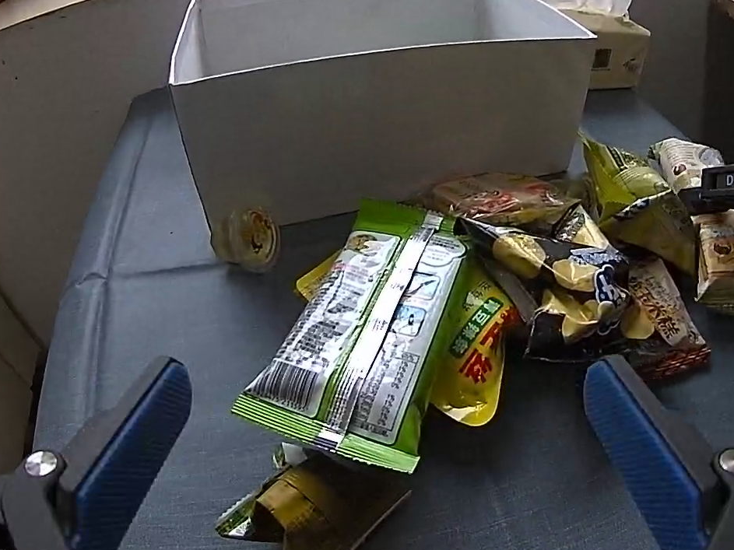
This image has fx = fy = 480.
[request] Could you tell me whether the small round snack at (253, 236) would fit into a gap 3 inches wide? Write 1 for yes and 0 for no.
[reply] 1
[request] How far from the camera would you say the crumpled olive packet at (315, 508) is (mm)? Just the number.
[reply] 166
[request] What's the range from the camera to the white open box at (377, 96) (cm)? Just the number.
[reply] 28.5
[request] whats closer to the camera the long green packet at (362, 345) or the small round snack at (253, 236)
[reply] long green packet
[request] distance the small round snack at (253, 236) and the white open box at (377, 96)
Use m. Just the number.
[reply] 0.116
